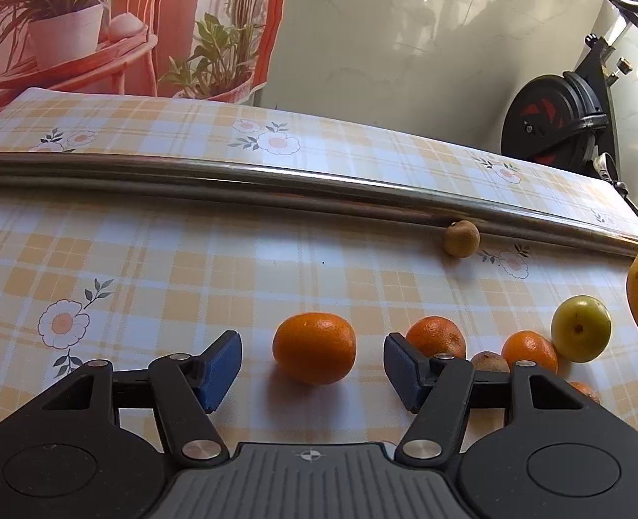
Say the depth of the surface at <187, 204>. Use centimetres. Just the number.
Answer: 24.2
Quick one: depth of the surface at <411, 55> (centimetres)? Just the number.
Answer: 118.5
how much farther is the surface at <571, 17> compared to the surface at <317, 294>
Use centimetres. Just the number.
Answer: 79.9
Check whether the distance from the camera to the surface at <574, 279> exceeds 20 centimeters. (Y/N)
Answer: Y
how far between the surface at <414, 264> and the surface at <317, 294>
Use centimetres. Just the number.
Answer: 7.7
What depth would a depth sensor at the camera report for the surface at <414, 264> (centimetres)? Just the number.
Answer: 25.3
What depth would a depth sensor at the camera report for the surface at <472, 79> (centimetres)? Just the number.
Answer: 126.1
Estimate, in the real 3D scene, the distance from the surface at <411, 55> to the surface at <187, 204>. Use centimetres. Just the number.
Answer: 124.9
